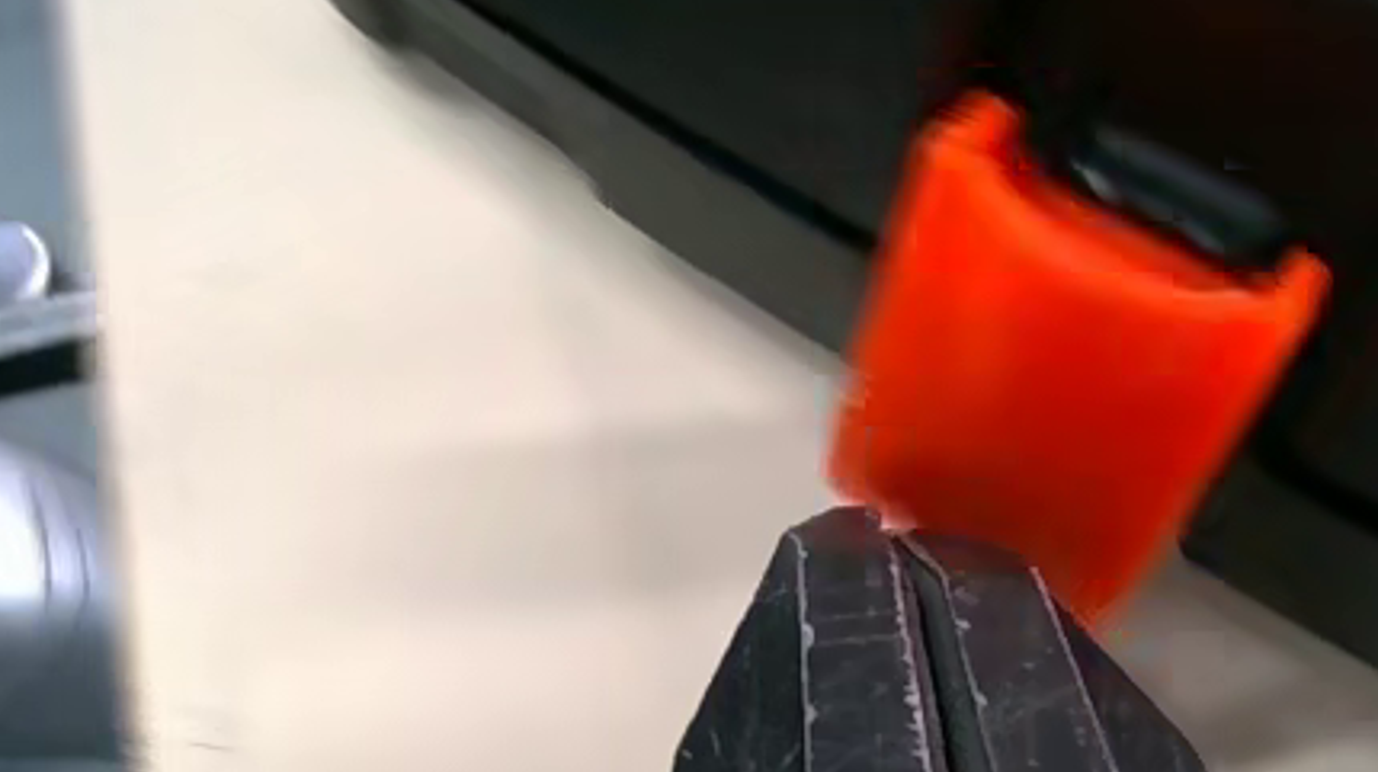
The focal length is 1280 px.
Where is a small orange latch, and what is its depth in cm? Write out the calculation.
Location: (1065, 366)
Opposite edges: (877, 276), (1230, 453)
Size in the image = sqrt((1230 - 877)^2 + (453 - 276)^2) = 395 px
Actual size: about 2.9 cm
Depth = focal length * actual size / size in the image = 1280 * 2.9 / 395 = 9.4 cm
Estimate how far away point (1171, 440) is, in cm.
9.1
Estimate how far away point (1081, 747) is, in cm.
6.9
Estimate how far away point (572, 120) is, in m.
0.139
